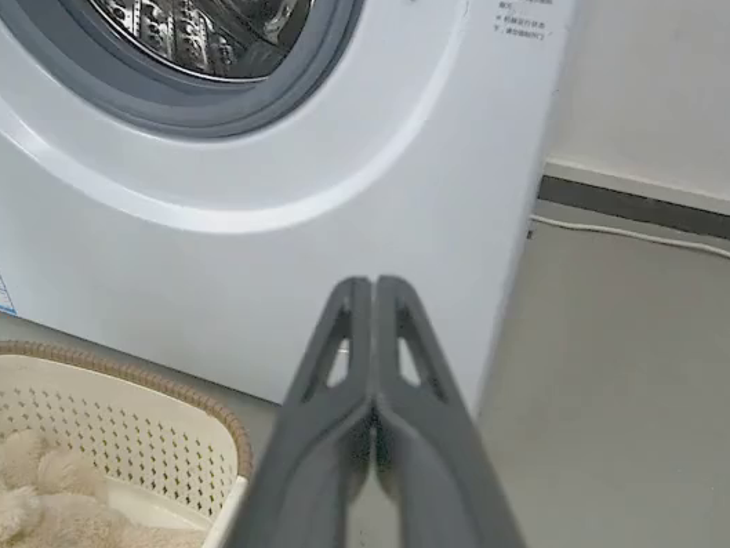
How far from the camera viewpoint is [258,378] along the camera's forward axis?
67.3 centimetres

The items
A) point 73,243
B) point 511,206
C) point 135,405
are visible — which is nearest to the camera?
point 511,206

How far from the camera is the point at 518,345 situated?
0.818 metres

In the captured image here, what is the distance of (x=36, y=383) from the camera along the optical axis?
1.943 feet

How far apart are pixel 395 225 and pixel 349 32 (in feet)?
0.456

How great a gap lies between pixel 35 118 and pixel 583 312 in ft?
2.173

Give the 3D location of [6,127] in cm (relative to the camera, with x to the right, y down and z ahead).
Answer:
(-31.7, -13.0, 58.8)

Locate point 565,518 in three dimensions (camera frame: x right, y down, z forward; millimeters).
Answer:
(190, 233, 652)

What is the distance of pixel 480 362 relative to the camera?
0.554 m

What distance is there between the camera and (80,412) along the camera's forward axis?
601mm

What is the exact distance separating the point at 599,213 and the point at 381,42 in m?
0.673

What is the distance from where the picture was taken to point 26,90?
57.1 centimetres

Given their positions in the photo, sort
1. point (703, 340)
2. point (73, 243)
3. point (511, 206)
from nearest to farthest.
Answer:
1. point (511, 206)
2. point (73, 243)
3. point (703, 340)

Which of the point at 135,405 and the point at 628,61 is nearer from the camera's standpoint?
the point at 135,405

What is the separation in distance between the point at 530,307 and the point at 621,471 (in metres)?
0.244

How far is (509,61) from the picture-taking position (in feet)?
1.300

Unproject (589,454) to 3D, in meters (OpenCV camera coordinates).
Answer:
(0.232, 0.186, 0.707)

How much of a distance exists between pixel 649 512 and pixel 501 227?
1.218 ft

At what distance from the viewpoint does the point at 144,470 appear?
24.09 inches

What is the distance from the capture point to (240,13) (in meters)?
0.855

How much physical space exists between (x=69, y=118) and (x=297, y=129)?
0.218 m

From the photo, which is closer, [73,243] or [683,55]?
[73,243]

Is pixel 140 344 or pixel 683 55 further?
pixel 683 55
